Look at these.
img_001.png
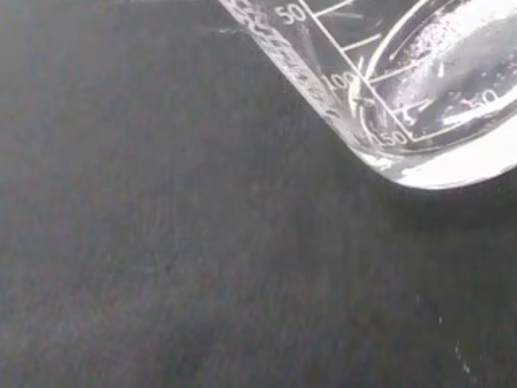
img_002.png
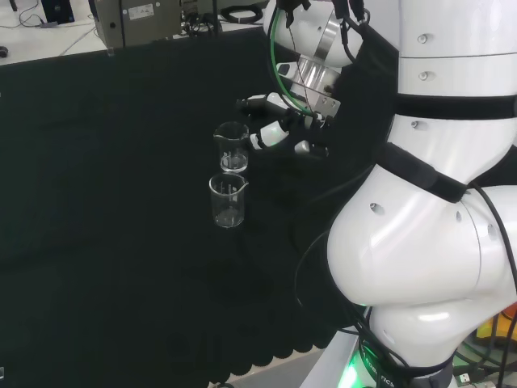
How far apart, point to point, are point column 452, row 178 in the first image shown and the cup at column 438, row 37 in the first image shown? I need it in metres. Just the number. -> 0.032
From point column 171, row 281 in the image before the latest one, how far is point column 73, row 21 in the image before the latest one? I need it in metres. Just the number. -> 0.169
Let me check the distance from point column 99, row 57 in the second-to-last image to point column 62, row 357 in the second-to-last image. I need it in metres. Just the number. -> 0.129
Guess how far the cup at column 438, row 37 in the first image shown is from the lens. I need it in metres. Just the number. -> 0.182
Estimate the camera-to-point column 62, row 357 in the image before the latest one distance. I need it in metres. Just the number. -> 0.255
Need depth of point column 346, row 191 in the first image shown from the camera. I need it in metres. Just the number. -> 0.225
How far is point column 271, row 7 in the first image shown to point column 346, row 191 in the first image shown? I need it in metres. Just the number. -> 0.056
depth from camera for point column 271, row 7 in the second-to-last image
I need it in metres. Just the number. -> 0.183
